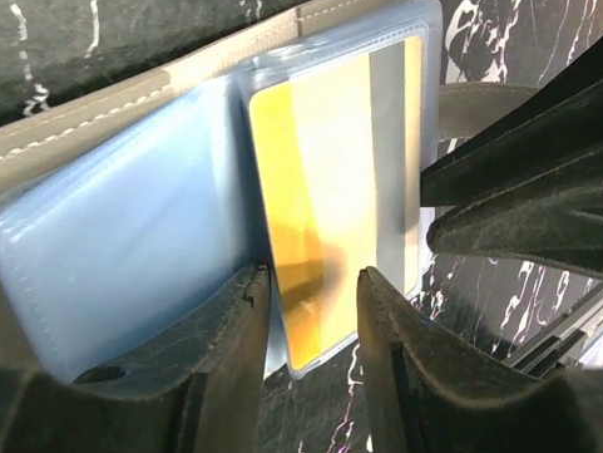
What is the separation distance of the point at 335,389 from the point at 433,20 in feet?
0.460

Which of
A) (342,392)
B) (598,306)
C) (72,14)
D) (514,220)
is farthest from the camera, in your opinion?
(598,306)

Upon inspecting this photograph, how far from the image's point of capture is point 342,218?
145 millimetres

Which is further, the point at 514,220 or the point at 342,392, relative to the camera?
the point at 342,392

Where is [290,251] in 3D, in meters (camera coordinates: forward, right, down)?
(0.136, -0.003, 0.006)

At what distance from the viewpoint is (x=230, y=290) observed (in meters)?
0.121

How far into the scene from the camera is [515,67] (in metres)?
0.236

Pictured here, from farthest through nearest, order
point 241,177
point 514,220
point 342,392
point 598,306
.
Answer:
point 598,306
point 342,392
point 514,220
point 241,177

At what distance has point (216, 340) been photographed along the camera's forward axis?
9.2 cm

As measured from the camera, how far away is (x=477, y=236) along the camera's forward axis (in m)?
0.149

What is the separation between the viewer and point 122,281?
10.6 centimetres

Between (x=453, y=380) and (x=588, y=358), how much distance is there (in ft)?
2.167

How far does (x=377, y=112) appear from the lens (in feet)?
0.453

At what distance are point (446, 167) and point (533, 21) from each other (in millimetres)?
120

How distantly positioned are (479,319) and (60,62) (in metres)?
0.272

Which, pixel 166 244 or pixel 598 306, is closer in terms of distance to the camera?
pixel 166 244

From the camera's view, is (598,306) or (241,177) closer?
(241,177)

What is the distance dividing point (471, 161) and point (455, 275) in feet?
0.390

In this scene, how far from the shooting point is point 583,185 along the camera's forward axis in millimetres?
131

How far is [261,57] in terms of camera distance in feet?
0.396

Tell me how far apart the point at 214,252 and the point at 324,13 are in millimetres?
67

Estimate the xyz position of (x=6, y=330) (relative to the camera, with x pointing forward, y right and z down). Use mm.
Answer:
(103, -55, 19)

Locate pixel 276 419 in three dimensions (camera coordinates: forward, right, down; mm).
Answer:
(191, -9, 67)
